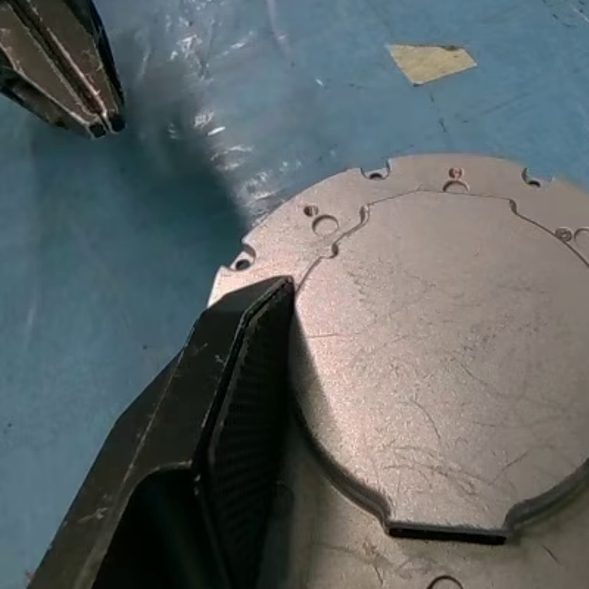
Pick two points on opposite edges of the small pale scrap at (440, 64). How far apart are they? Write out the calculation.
Actual size: about 2.8 cm
Edge pixels: (398, 64), (474, 64)
Size in the image = 474 - 398 = 76 px
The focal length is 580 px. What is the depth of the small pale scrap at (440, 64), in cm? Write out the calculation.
Distance = focal length * actual size / size in the image = 580 * 2.8 / 76 = 21.4 cm
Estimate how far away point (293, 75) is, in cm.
22.0
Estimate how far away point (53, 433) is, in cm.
14.9
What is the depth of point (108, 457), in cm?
6.2
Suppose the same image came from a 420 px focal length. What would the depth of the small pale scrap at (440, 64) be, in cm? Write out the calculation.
Distance = focal length * actual size / size in the image = 420 * 2.8 / 76 = 15.5 cm
